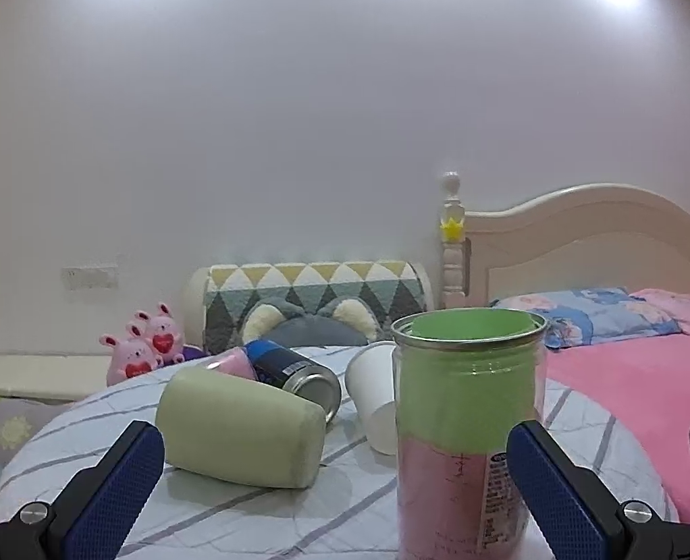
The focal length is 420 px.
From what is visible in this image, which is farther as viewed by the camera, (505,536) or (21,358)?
(21,358)

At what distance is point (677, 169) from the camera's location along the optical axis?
1461 mm

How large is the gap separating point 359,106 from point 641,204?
122.7cm

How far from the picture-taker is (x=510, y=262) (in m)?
1.40

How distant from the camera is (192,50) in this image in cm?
123.3

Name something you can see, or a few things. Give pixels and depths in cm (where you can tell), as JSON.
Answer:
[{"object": "pale green cup", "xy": [240, 436], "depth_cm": 24.1}, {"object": "blue can", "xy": [291, 372], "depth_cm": 33.8}, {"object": "pink cup", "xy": [230, 362]}, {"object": "white nightstand", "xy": [24, 376], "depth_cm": 108.6}, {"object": "white paper cup", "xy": [375, 399], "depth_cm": 30.4}]

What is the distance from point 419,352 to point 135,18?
1656 millimetres

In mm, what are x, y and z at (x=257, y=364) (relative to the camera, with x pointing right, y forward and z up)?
(-81, 374, -77)

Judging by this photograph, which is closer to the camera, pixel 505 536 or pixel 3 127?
pixel 505 536

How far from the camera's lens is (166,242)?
131.7cm

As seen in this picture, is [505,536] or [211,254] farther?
[211,254]

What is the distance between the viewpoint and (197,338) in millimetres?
1149

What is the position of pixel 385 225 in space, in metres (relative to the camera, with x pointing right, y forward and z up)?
(0.133, 1.376, 0.183)

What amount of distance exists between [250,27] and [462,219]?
3.257 ft

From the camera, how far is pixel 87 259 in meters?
1.29

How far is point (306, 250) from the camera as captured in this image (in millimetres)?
1366

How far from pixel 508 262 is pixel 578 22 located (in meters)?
1.15

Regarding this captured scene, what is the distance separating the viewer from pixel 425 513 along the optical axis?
6.16 inches
